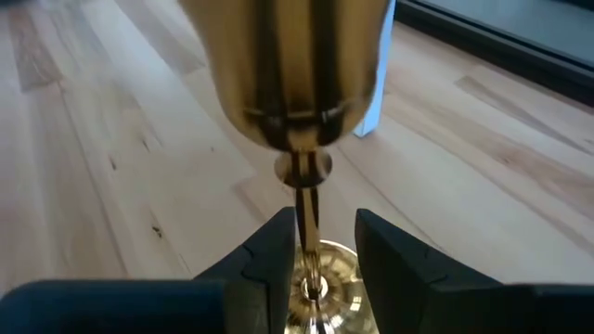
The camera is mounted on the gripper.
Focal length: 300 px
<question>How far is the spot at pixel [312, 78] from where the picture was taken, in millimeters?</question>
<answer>61</answer>
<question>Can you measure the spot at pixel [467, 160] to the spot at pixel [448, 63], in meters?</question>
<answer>0.113</answer>
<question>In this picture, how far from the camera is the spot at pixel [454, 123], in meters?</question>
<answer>0.222</answer>
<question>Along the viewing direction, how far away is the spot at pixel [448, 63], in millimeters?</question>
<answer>267</answer>
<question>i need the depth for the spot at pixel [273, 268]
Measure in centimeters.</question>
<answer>6.3</answer>
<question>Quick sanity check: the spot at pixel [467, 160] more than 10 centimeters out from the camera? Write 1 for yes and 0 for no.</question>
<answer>1</answer>
